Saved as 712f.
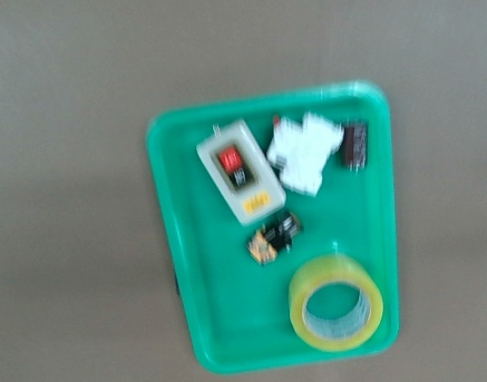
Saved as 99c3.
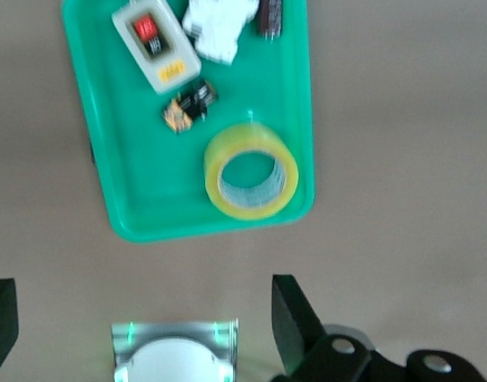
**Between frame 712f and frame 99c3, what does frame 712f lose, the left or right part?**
right

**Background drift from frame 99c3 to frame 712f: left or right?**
right

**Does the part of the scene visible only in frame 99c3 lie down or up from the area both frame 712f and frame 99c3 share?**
down

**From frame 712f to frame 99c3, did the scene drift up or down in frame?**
up

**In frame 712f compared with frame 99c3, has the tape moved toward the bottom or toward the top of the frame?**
toward the bottom

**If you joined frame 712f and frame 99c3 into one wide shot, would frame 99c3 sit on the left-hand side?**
no

